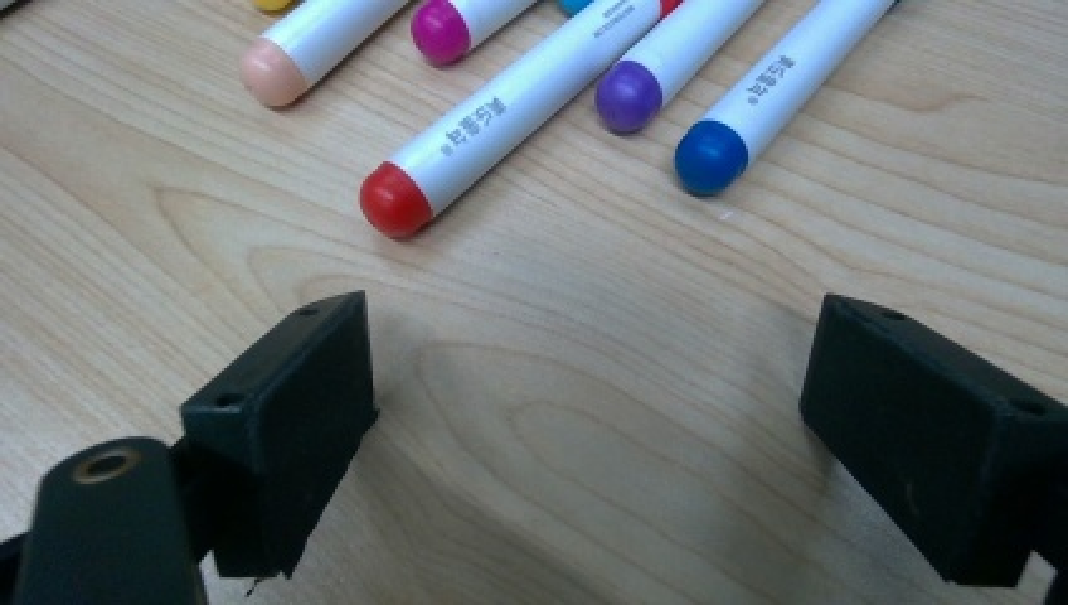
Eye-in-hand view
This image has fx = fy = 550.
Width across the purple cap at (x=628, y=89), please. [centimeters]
1.4 cm
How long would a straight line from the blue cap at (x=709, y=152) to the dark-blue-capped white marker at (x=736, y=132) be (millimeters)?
Just about 7 mm.
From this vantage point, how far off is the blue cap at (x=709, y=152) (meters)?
0.114 m or so.
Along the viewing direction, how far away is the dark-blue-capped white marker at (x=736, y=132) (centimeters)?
11.3 cm from the camera.
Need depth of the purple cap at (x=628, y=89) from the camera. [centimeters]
About 12.2 cm from the camera.
